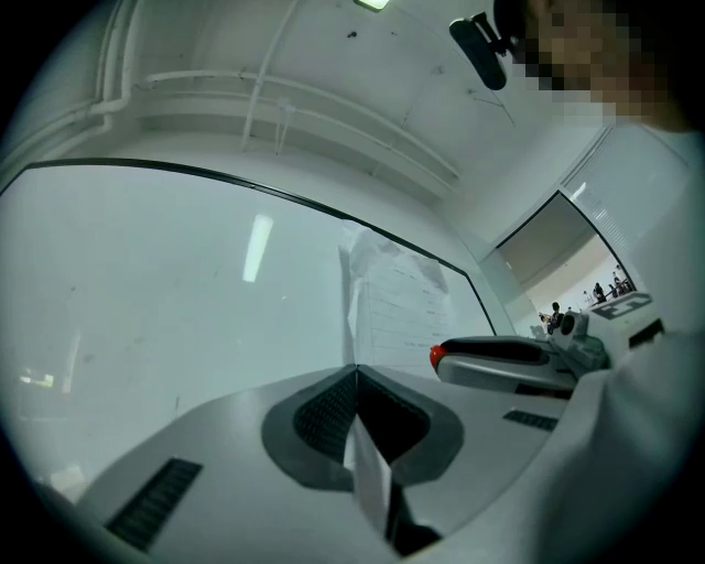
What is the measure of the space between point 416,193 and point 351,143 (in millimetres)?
1114

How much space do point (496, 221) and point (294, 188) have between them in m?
1.927

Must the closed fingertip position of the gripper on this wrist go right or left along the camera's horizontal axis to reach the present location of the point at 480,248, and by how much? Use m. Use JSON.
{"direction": "right", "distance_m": 0.943}

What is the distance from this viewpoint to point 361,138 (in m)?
1.282

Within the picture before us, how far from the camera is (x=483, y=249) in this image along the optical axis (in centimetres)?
106.0

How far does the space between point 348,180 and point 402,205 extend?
59.8 centimetres

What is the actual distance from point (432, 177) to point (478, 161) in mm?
696

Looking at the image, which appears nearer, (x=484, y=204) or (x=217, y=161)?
(x=217, y=161)

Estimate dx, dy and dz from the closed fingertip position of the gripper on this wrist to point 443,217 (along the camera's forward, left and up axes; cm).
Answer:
(187.6, -119.5, 92.7)

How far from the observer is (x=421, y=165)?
1561 millimetres

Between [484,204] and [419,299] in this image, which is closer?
[419,299]

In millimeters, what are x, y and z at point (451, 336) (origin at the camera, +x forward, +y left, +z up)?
(196, -129, -72)

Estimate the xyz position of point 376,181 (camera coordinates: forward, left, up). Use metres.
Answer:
(1.690, -0.255, 1.142)

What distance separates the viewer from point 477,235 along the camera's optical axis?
1.570 m

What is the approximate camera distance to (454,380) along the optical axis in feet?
0.338

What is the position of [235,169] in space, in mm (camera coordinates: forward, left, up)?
(733, 687, 662)

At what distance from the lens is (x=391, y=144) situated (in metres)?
1.484

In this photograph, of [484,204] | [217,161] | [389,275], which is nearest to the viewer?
[389,275]

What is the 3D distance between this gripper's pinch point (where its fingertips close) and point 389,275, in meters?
0.110

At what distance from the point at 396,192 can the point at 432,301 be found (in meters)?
1.947

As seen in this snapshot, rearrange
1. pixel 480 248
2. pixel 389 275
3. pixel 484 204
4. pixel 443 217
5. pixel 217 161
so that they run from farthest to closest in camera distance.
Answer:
pixel 443 217
pixel 484 204
pixel 480 248
pixel 217 161
pixel 389 275

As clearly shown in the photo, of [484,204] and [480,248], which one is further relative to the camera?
[484,204]

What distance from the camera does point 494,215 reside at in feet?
4.599

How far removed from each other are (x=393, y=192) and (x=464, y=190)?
0.951m

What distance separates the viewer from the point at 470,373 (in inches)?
3.72

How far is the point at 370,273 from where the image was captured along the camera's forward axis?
18.2 cm
